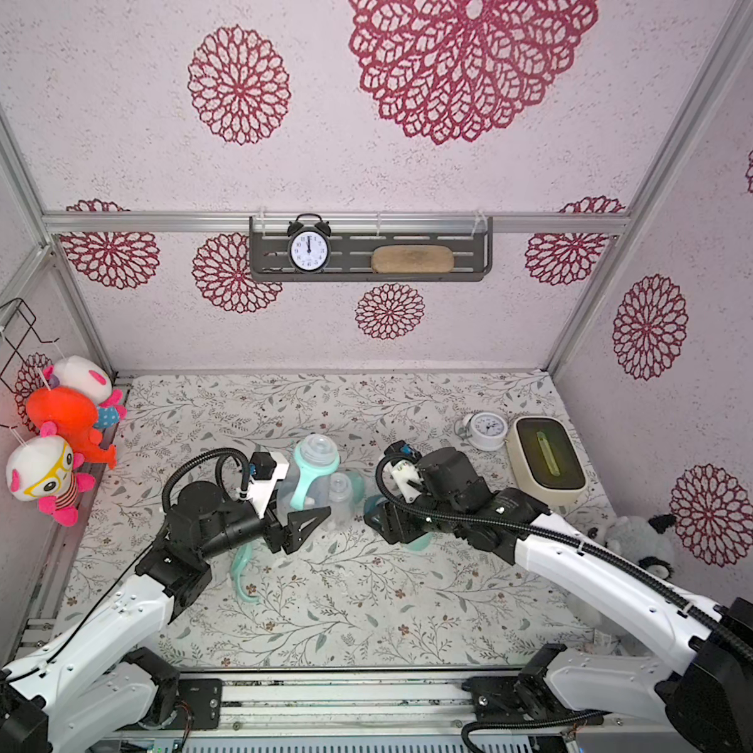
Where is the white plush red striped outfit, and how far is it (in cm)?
(44, 467), 81.7 cm
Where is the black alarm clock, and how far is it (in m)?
(309, 245), 0.912 m
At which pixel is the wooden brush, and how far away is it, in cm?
(384, 259), 92.2 cm
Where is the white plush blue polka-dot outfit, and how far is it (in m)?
(81, 375), 0.955 m
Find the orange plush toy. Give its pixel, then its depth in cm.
(71, 410), 90.8 cm
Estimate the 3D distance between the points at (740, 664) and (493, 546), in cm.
22.6
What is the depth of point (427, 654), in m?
0.809
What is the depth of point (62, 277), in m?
1.022
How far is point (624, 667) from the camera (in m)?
0.551
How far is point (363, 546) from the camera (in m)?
0.933
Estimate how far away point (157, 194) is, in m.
0.919
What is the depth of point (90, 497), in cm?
101.7
